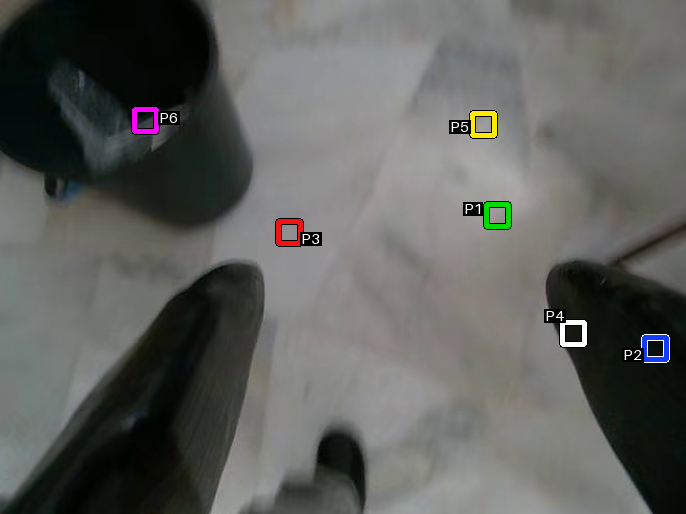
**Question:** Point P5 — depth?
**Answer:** 79.6cm

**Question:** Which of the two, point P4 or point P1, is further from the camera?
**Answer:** point P1

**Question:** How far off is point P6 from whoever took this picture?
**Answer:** 72.9cm

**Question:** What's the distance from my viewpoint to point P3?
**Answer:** 75.2cm

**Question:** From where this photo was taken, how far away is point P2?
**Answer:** 6.4cm

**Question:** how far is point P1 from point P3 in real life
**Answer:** 36.3cm

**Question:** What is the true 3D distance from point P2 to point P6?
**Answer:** 79.7cm

